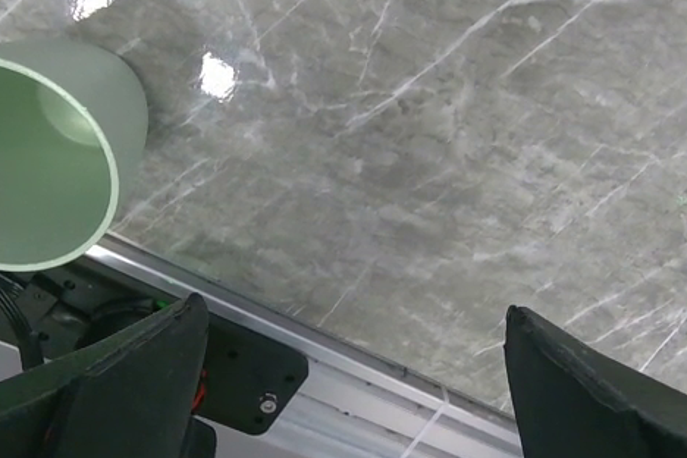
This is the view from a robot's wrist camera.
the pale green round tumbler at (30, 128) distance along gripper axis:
132mm.
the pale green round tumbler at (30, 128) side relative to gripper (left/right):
Left.
